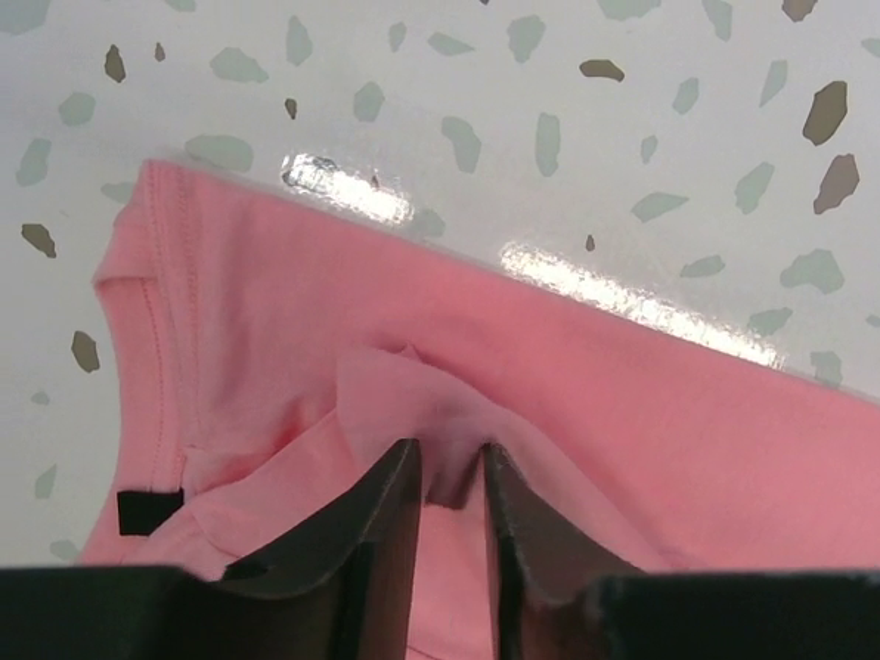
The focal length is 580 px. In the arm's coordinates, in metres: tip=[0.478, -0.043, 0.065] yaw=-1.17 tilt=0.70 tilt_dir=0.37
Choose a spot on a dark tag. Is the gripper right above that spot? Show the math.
Dark tag: at (148, 513)
Where the gripper would land: (452, 418)
Error right in the picture ≈ -0.104 m
Error up in the picture ≈ -0.035 m
Picture right, in the arm's axes = (cos(yaw), sin(yaw)) = (cos(-1.17), sin(-1.17)) = (0.390, -0.921)
Picture up, in the arm's axes = (-sin(yaw), cos(yaw)) = (0.921, 0.390)
Move = error right * picture right + error up * picture up = -0.104 * (0.390, -0.921) + (-0.035) * (0.921, 0.390) = (-0.073, 0.082) m
Goal = tip + move = (0.478, -0.043) + (-0.073, 0.082) = (0.405, 0.039) m
Length of the move = sqrt((-0.073)^2 + 0.082^2) = 0.110 m
Lined up (within 0.02 m)? 0.110 >= 0.02, so no
